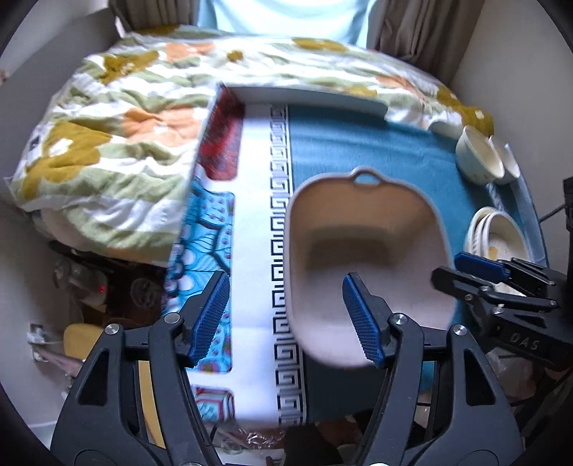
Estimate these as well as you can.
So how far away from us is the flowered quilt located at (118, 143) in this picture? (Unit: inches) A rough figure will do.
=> 17 inches.
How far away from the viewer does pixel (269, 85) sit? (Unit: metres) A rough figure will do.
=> 0.28 metres.
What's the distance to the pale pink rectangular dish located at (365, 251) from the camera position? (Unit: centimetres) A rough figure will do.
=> 22 centimetres.
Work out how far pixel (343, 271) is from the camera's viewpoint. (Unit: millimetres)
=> 208 millimetres.
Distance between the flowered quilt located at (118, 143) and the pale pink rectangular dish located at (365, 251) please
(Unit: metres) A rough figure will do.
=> 0.61 metres.
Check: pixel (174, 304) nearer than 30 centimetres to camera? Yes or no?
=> Yes.
